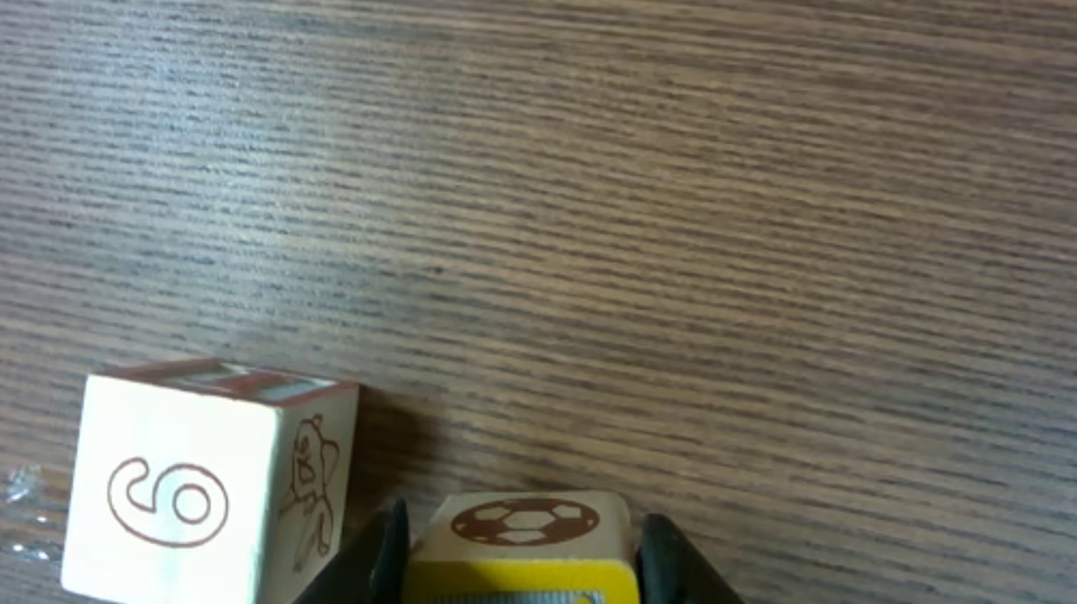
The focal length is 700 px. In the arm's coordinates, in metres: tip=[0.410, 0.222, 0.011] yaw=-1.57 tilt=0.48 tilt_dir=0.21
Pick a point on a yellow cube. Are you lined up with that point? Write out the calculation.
Yellow cube: at (523, 592)
Going straight down, the gripper lands at: (523, 548)
Gap right in the picture: about 0.002 m
Gap up in the picture: about 0.001 m
Picture right, in the arm's axes = (cos(yaw), sin(yaw)) = (cos(-1.57), sin(-1.57)) = (0.001, -1.000)
Picture up, in the arm's axes = (-sin(yaw), cos(yaw)) = (1.000, 0.001)
Move = gap right * picture right + gap up * picture up = 0.002 * (0.001, -1.000) + 0.001 * (1.000, 0.001) = (0.001, -0.002) m
Goal = tip + move = (0.410, 0.222) + (0.001, -0.002) = (0.411, 0.220) m
Distance to move = sqrt(0.001^2 + (-0.002)^2) = 0.002 m
Lined up (within 0.02 m)? 0.002 < 0.02, so yes
